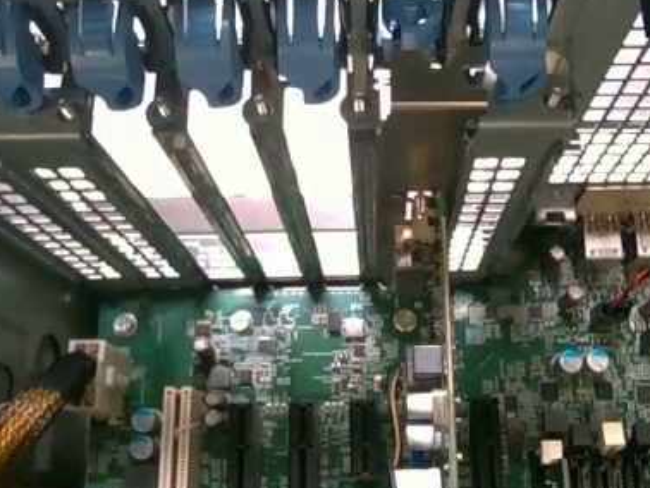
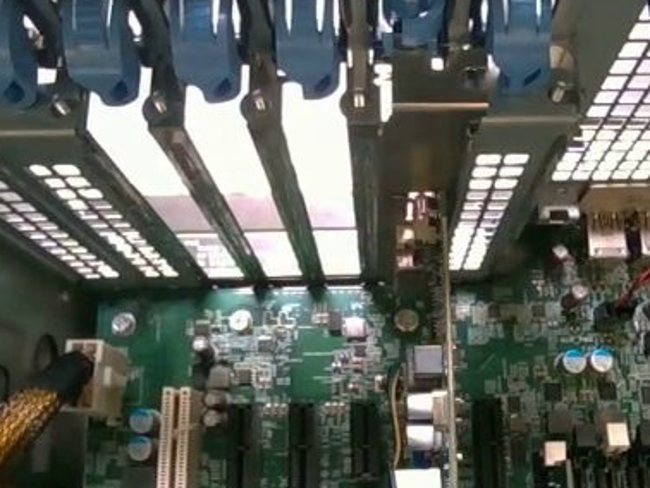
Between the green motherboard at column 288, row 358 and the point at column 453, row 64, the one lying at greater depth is the green motherboard at column 288, row 358.
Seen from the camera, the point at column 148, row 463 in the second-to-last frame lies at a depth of 226 mm.
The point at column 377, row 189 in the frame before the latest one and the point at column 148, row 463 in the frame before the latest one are 126 mm apart.
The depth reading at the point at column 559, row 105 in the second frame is 139 mm.
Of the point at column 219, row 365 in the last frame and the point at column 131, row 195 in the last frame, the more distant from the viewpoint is the point at column 219, row 365 in the last frame.
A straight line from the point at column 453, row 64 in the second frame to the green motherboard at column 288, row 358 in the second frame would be 129 mm long.
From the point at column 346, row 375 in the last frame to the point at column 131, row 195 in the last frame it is 98 mm.
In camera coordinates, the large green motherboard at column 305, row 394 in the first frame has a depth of 233 mm.
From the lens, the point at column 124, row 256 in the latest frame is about 217 mm away.
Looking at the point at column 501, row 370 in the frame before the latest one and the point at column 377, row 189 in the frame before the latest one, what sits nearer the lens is the point at column 377, row 189 in the frame before the latest one.
